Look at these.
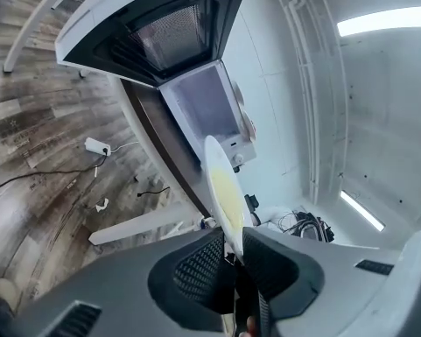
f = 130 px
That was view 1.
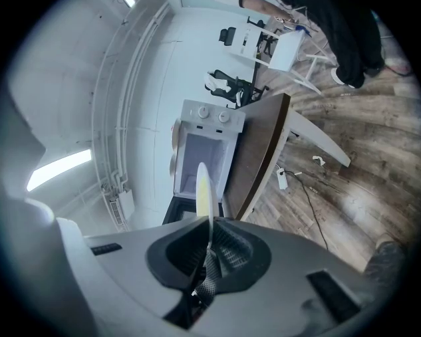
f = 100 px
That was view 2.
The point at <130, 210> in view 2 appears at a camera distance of 2.57 meters.
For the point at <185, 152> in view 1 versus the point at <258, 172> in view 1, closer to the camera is the point at <185, 152> in view 1.
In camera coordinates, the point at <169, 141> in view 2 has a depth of 2.29 meters.
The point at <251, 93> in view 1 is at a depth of 2.16 meters.
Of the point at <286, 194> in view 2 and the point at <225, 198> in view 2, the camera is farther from the point at <286, 194> in view 2.
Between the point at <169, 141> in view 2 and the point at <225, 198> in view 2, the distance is 2.26 meters.
